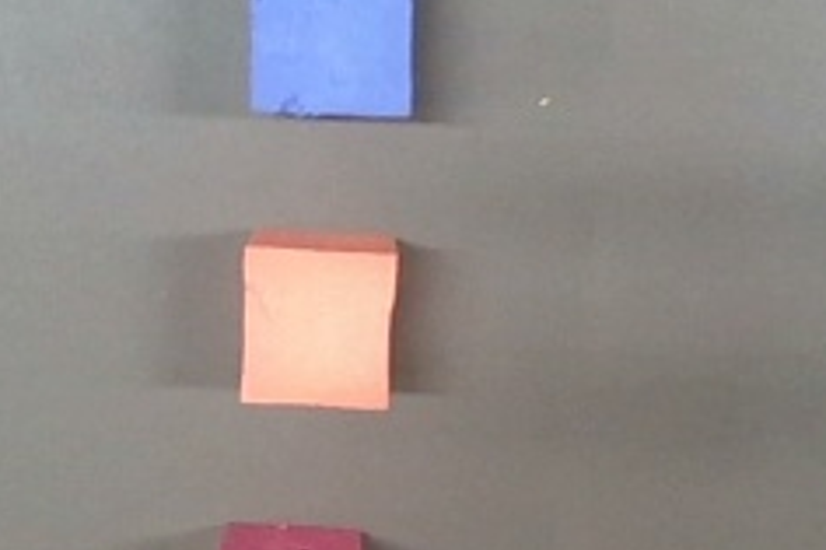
- Can I get the width of the orange block? Measure in centimetres.
- 5.6 centimeters.
- Camera-to-orange block range? Measure in centimetres.
- 53.1 centimeters.
